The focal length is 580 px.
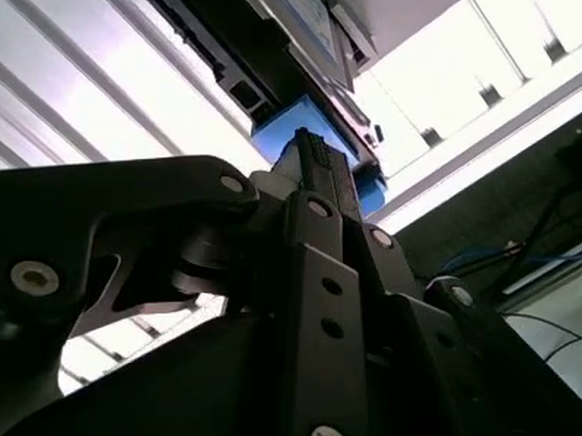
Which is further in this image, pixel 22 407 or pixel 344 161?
pixel 344 161

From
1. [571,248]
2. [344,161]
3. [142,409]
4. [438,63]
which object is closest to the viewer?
[142,409]

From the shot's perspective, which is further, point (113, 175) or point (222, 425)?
point (113, 175)

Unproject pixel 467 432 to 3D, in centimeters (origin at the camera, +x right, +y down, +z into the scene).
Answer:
(2.3, 2.8, 7.5)

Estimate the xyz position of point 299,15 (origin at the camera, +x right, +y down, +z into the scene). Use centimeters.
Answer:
(0.3, -6.7, 19.0)

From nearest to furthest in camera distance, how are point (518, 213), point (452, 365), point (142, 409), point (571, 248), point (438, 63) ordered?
point (142, 409) → point (452, 365) → point (438, 63) → point (571, 248) → point (518, 213)

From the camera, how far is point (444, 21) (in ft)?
0.993

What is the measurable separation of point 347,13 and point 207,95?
0.098 meters

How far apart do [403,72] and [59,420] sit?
290mm

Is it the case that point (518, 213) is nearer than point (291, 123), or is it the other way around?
point (291, 123)

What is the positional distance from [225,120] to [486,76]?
0.148m

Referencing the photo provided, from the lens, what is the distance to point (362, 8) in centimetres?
29.0

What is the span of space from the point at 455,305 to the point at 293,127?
0.072 meters

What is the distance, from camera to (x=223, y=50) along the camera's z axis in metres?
0.155

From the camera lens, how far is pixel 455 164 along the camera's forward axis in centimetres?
35.0

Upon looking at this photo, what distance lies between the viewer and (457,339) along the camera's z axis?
9.7 centimetres

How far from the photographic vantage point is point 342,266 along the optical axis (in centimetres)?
10.2

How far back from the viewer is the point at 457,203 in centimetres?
132.2

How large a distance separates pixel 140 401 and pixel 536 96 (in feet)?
1.036

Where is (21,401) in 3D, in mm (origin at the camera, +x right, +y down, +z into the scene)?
(-33, 23, 70)

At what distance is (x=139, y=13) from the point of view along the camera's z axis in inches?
11.71

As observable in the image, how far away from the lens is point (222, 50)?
0.155 meters

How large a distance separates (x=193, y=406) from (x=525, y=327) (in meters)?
1.418
